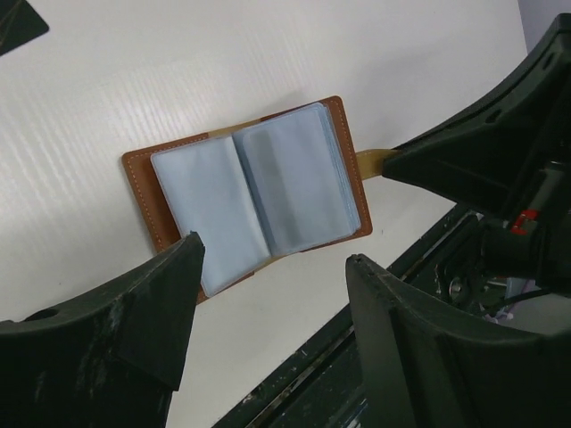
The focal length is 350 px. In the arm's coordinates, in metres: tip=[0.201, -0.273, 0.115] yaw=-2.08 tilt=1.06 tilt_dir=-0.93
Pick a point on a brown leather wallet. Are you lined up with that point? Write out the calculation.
Brown leather wallet: at (147, 191)
Where the gripper would land if lowered vertically: (202, 254)
Offset right in the image: about -0.029 m
Offset up in the image: about 0.039 m
Image right, in the arm's axes = (cos(yaw), sin(yaw)) = (cos(-2.08), sin(-2.08)) = (-0.487, -0.873)
Image up, in the arm's axes = (-sin(yaw), cos(yaw)) = (0.873, -0.487)
Move = offset right * image right + offset up * image up = -0.029 * (-0.487, -0.873) + 0.039 * (0.873, -0.487) = (0.048, 0.006) m
New position = tip + move = (0.201, -0.273) + (0.048, 0.006) = (0.249, -0.267) m
Length of the move = sqrt(0.048^2 + 0.006^2) = 0.048 m
Lined up (within 0.02 m)? 0.048 >= 0.02, so no
